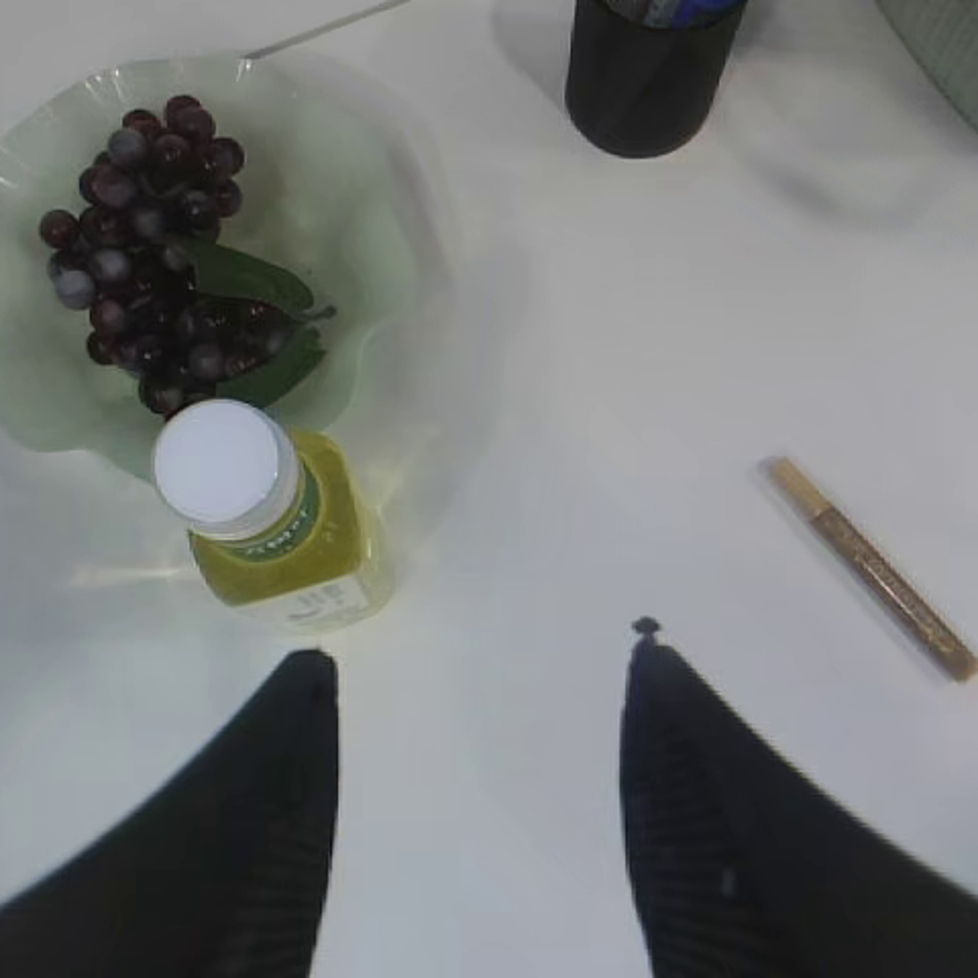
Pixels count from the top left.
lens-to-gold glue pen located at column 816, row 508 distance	48.3 centimetres
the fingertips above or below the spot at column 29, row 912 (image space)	above
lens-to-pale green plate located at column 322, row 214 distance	52.3 centimetres
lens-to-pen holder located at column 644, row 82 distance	48.7 centimetres
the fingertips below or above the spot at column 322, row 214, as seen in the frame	below
